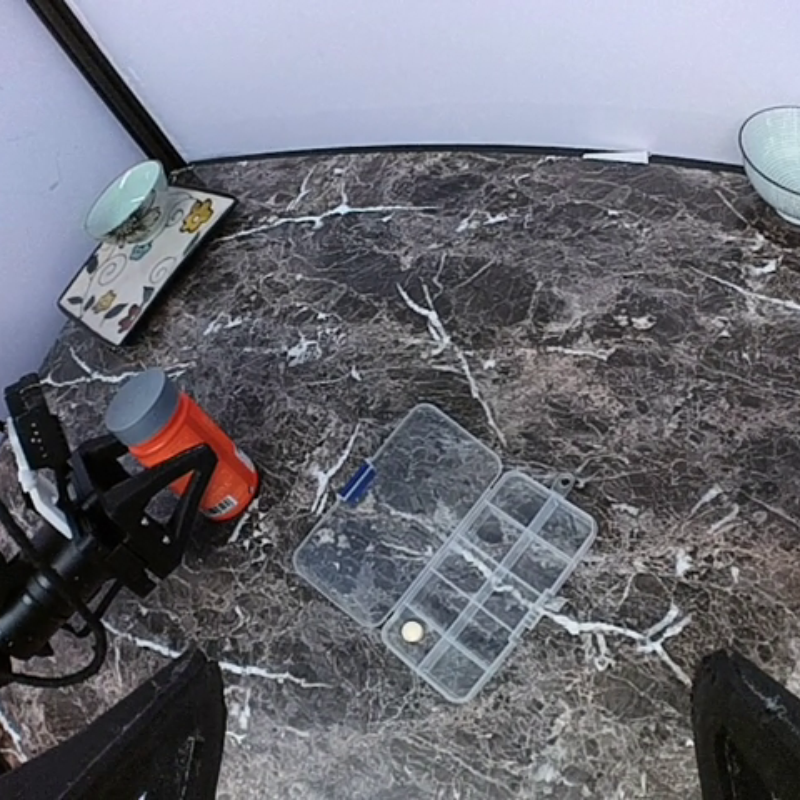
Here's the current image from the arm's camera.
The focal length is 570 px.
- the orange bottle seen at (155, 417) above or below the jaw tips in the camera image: above
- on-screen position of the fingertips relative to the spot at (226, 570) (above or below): below
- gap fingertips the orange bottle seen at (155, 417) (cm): 28.2
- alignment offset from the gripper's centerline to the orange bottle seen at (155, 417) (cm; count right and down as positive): -17.9, 5.4
